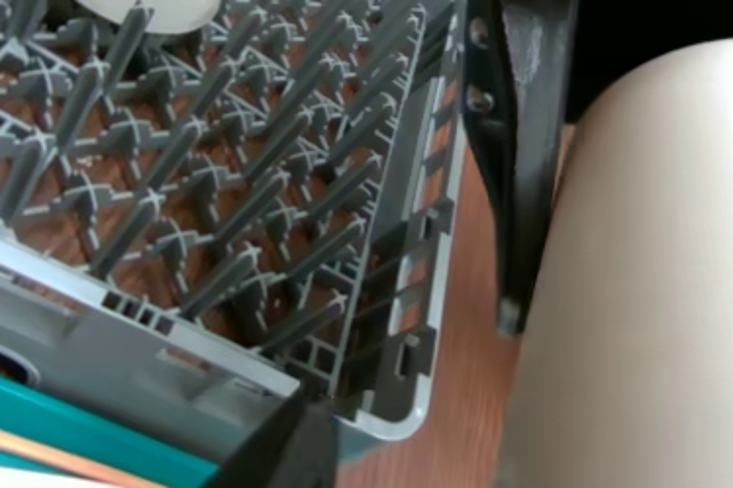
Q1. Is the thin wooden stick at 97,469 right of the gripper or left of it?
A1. left

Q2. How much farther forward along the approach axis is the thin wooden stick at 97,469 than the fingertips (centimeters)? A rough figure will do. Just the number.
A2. 14

